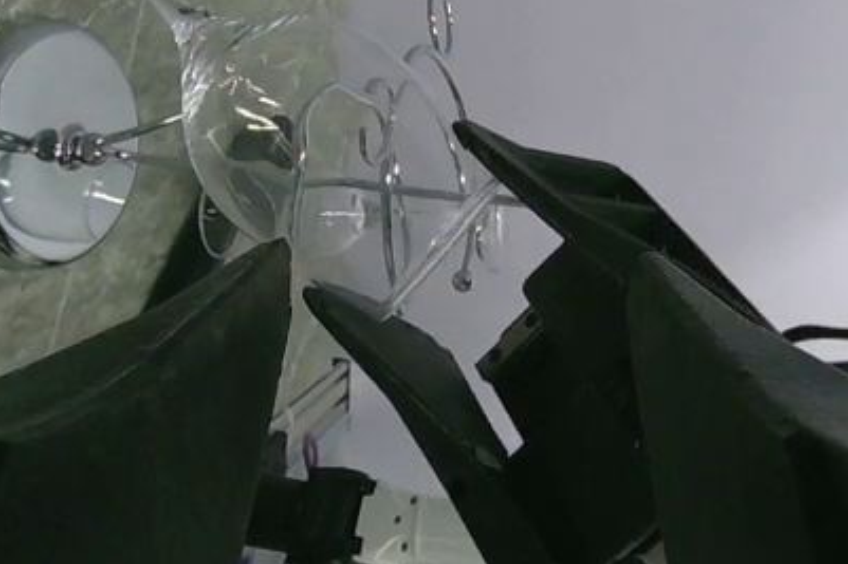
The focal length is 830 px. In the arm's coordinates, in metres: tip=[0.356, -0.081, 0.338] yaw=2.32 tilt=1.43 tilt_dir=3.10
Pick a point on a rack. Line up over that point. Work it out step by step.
Rack: at (30, 140)
Going straight down, the gripper lands: left of the image
Error right in the image ≈ 0.261 m
Error up in the image ≈ -0.004 m
Image right, in the arm's axes = (cos(yaw), sin(yaw)) = (cos(2.32), sin(2.32)) = (-0.681, 0.732)
Image up, in the arm's axes = (-sin(yaw), cos(yaw)) = (-0.732, -0.681)
Move = error right × image right + error up × image up = 0.261 × (-0.681, 0.732) + (-0.004) × (-0.732, -0.681) = (-0.175, 0.194) m
Target = tip + move = (0.356, -0.081) + (-0.175, 0.194) = (0.181, 0.113) m
Distance to move = √((-0.175)² + 0.194²) = 0.261 m
Lined up before moving (within 0.02 m)? 0.261 ≥ 0.02, so no
